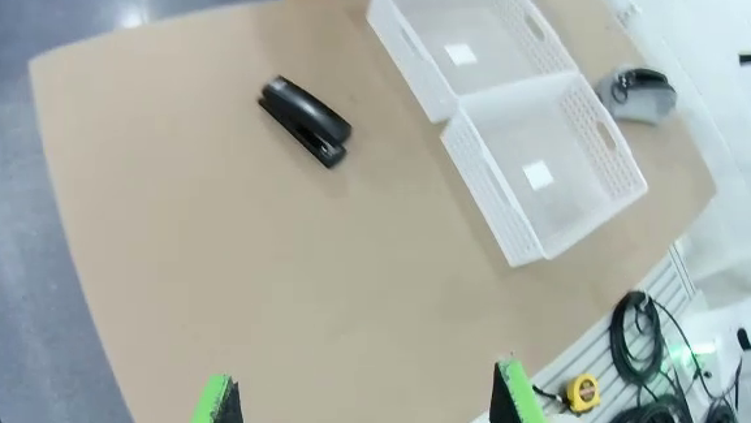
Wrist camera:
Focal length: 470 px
est. length of the black stapler (millimetres):
119
estimated depth of the bare table (millimetres):
465
line length the black stapler @ x=305, y=122 to the bare table @ x=245, y=285 (millimetres):
189
